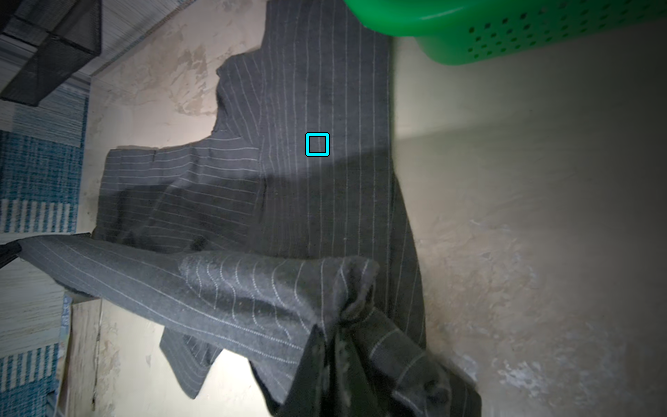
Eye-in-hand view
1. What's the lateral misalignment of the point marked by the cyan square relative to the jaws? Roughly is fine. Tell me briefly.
Estimate: 1 cm left.
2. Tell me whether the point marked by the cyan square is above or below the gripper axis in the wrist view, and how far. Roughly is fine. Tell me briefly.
Just 4 cm up.
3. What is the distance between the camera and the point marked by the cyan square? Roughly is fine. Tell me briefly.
About 21 cm.
